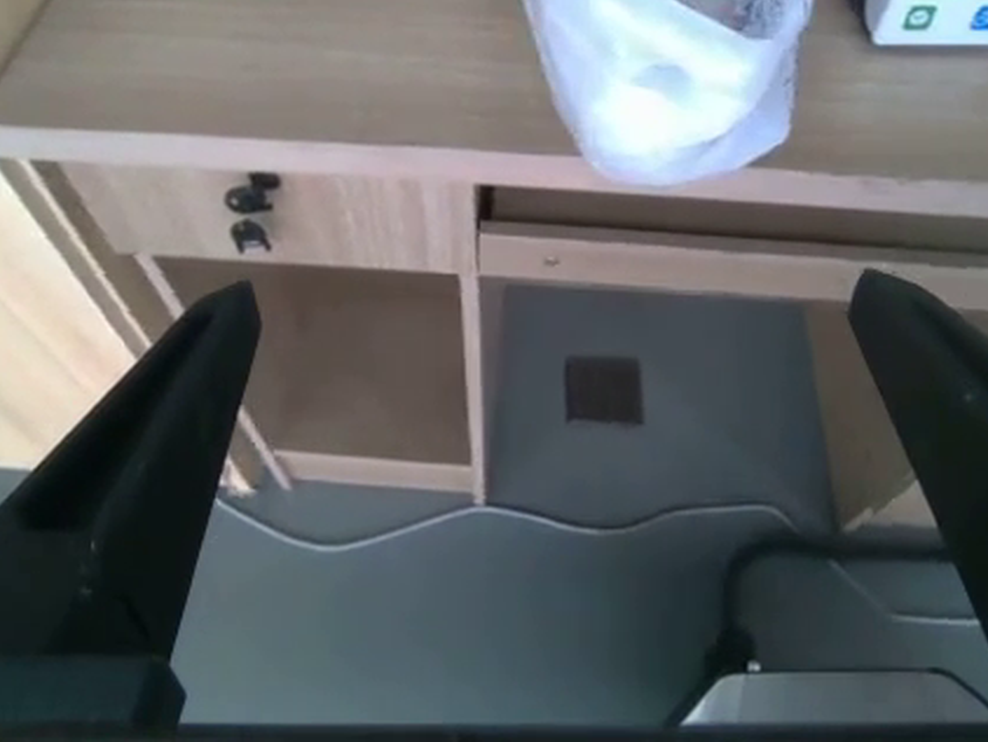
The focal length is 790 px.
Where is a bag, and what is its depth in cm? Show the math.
Position in the image: (668, 17)
Edge pixels: (537, 43), (799, 43)
Size in pixels = 799 - 537 = 262 px
Physical size: about 13.8 cm
Depth = focal length * physical size / size in pixels = 790 * 13.8 / 262 = 41.6 cm
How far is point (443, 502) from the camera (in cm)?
111.5
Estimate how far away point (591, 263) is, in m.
0.592
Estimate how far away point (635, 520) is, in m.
1.100
